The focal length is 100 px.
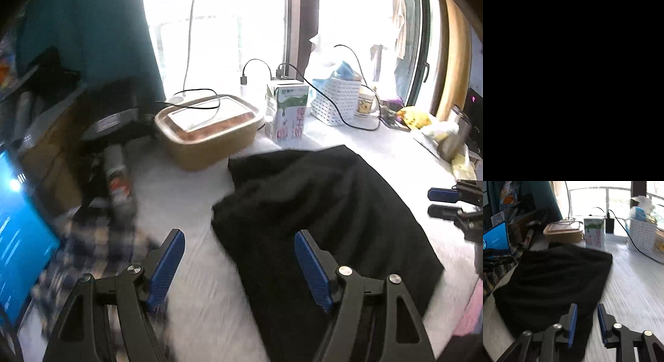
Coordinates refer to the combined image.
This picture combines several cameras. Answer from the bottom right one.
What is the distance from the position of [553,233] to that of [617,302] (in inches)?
13.15

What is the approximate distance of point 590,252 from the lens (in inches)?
11.38

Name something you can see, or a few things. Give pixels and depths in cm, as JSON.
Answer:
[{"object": "white bed", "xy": [645, 294], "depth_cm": 17.9}]

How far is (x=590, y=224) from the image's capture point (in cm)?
31.7

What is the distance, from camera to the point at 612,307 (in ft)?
0.57

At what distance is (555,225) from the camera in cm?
40.6

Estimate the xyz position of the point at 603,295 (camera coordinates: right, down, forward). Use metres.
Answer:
(0.064, 0.050, 0.202)

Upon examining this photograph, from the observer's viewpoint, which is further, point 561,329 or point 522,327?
point 522,327

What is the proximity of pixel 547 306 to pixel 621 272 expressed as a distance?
19.6 cm

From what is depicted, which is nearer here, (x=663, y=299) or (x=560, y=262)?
(x=663, y=299)

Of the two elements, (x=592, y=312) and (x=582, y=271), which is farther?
(x=582, y=271)

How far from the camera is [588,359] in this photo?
112 mm

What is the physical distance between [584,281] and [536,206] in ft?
1.60

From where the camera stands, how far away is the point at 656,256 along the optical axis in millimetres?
261

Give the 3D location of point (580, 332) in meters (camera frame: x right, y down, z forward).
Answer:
(0.009, 0.103, 0.146)

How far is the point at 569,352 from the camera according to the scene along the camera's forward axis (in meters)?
0.12

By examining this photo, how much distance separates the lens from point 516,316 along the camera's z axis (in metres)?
0.18

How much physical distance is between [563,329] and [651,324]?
0.554 ft
